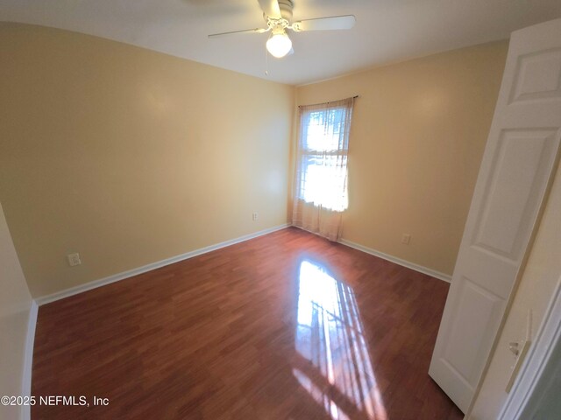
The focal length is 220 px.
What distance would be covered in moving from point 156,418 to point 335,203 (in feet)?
9.69

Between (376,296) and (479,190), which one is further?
(376,296)

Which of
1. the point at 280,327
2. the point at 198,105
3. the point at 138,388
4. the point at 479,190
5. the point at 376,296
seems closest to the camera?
the point at 479,190

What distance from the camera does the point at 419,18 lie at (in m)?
1.66

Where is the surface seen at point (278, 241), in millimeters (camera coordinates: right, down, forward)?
(-35, 516, 3496)

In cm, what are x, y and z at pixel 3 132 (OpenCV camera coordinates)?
(-218, -61, 171)

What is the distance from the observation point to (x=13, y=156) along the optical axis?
5.79ft

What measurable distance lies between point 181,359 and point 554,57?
8.18 feet

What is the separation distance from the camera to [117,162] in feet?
7.35

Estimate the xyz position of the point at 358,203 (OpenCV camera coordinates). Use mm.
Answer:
(1150, -96, 3178)

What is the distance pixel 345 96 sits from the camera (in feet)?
10.0

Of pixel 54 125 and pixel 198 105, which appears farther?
pixel 198 105

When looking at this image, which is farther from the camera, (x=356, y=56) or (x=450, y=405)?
(x=356, y=56)

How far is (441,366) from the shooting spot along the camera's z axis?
1.34 metres

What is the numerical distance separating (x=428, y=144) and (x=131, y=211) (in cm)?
341

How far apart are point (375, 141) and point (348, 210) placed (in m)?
1.04

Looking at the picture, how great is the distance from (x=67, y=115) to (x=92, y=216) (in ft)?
3.11

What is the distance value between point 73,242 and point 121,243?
39cm

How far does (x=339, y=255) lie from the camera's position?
307 cm

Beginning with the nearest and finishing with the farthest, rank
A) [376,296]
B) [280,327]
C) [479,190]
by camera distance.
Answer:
1. [479,190]
2. [280,327]
3. [376,296]

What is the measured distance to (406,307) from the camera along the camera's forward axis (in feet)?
6.75

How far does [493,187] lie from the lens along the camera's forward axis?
1.04 metres

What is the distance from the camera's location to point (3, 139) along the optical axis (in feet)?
5.63
